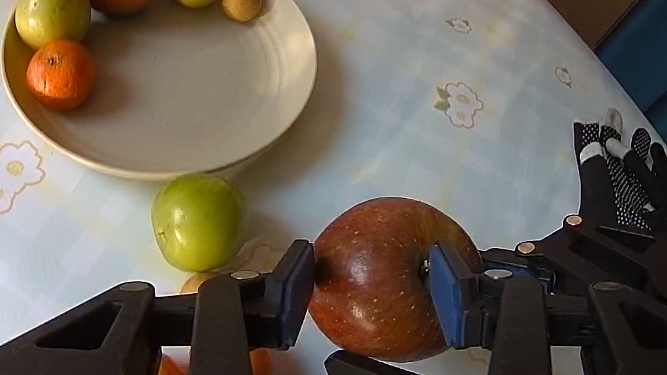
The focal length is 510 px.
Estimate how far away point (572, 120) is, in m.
0.422
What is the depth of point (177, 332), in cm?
9.1
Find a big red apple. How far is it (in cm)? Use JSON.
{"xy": [380, 284], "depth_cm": 14.9}
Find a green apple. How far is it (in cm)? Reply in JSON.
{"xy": [197, 219], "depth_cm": 20.8}
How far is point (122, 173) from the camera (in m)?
0.220
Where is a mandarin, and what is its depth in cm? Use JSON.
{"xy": [59, 75], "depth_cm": 22.8}
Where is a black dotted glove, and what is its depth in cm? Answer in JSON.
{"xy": [629, 175], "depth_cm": 37.9}
